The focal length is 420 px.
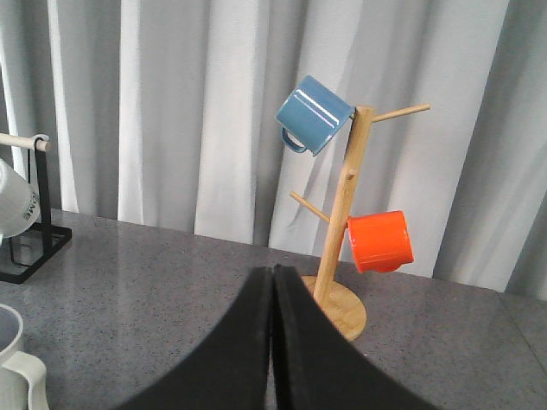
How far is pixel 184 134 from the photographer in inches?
27.71

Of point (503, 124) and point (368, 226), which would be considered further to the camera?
point (503, 124)

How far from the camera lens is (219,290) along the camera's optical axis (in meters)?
0.612

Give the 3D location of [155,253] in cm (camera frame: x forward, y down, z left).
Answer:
(67.3, 7.5, 18.5)

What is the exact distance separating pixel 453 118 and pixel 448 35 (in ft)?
0.366

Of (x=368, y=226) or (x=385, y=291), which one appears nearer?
(x=368, y=226)

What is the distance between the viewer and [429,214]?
2.187 ft

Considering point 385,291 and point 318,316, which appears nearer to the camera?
point 318,316

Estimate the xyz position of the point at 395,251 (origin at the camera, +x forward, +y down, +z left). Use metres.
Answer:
(0.516, 0.056, -0.147)

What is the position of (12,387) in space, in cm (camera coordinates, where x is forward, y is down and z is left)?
(36.3, 15.3, 22.0)

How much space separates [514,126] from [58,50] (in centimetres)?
66.4

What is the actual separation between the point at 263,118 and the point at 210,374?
0.618 m

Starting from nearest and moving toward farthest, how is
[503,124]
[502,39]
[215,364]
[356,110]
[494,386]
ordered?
1. [215,364]
2. [356,110]
3. [494,386]
4. [502,39]
5. [503,124]

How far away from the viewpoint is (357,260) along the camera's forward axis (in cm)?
51.9

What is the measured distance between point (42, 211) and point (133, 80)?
22.6 centimetres

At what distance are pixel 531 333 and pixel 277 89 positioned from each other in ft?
1.696

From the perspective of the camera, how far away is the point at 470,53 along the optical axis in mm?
557

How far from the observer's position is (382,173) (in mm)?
687

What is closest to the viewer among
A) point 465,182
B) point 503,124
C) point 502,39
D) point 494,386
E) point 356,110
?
point 356,110

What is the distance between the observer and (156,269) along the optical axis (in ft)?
2.080

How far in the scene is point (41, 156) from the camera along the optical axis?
0.559 metres

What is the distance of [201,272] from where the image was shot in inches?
25.35

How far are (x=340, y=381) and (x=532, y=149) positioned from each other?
653mm
